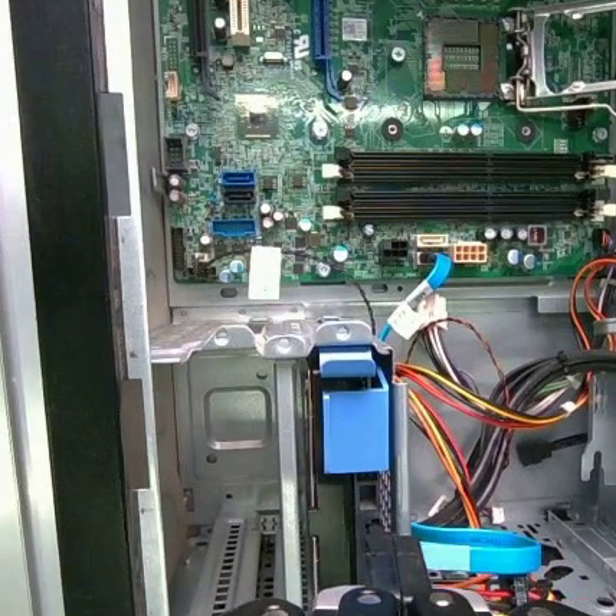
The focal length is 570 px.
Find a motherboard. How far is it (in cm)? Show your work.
Location: (346, 133)
Opposite edges: (164, 136), (608, 136)
Apparent size = 608 - 164 = 444 px
Real size ≈ 24.4 cm
Depth = focal length · real size / apparent size = 570 · 24.4 / 444 = 31.3 cm
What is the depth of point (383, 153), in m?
0.305
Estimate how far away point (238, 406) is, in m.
0.332
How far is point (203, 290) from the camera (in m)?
0.313
